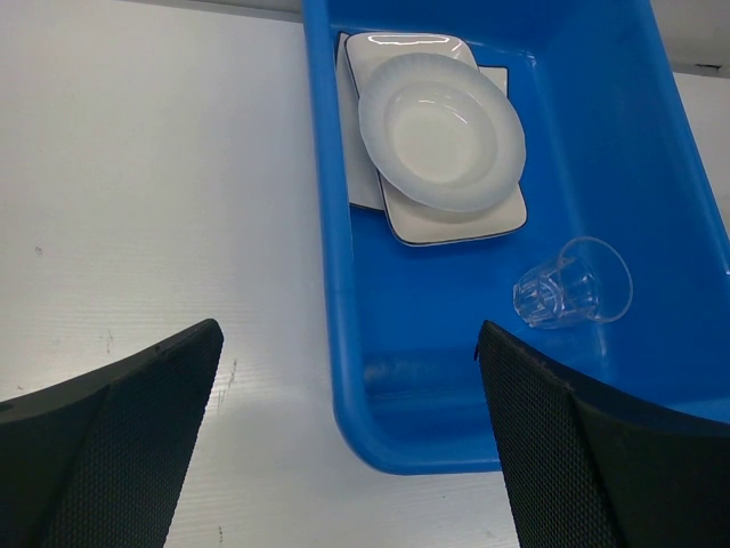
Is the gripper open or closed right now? It is open.
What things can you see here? A blue bin holding a round white dish, some flat white squarish dishes and a clear plastic cup, on a white surface, with two dark gripper fingers in front.
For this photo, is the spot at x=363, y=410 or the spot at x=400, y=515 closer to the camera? The spot at x=363, y=410
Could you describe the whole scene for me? A blue plastic bin sits on a white, slightly scuffed surface. Inside it, a round whitish dish rests on flat, squarish white pieces with dark edges, and a clear cup lies on its side nearby. Two dark, textured gripper fingers reach in from the bottom of the view.
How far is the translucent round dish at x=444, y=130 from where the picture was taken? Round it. 47 cm
